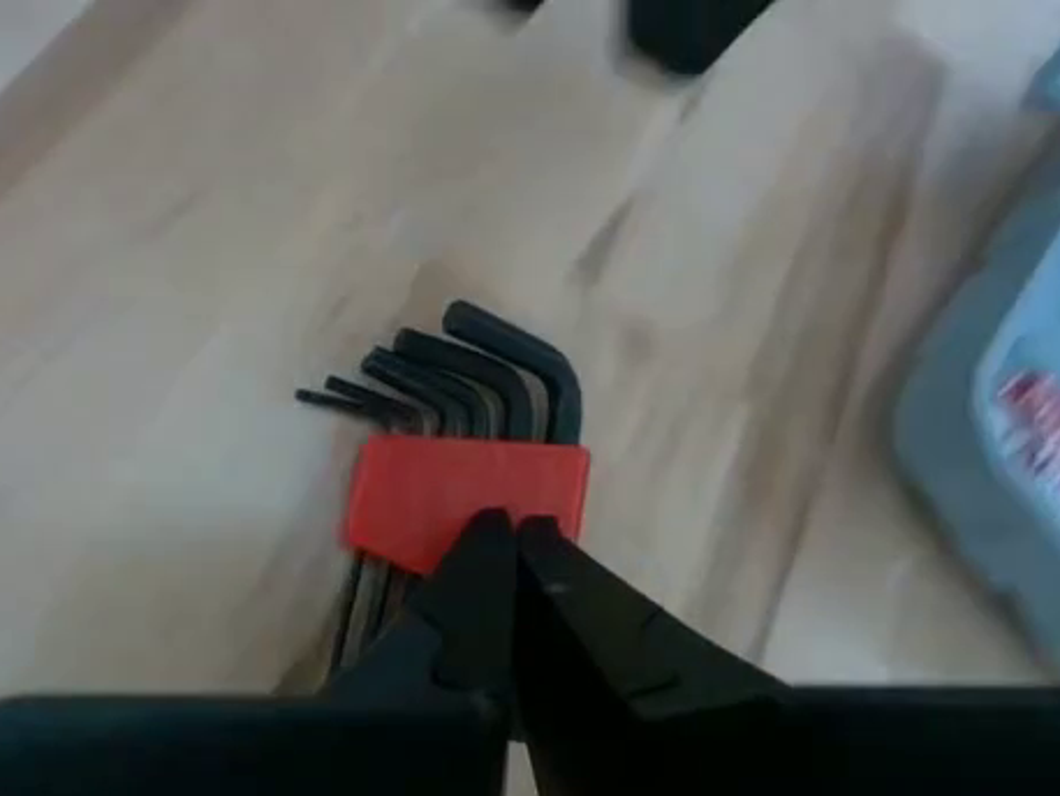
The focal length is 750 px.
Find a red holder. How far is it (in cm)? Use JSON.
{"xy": [466, 480], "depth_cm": 10.3}
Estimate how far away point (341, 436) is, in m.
0.10
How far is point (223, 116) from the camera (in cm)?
10.8
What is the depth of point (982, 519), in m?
0.13
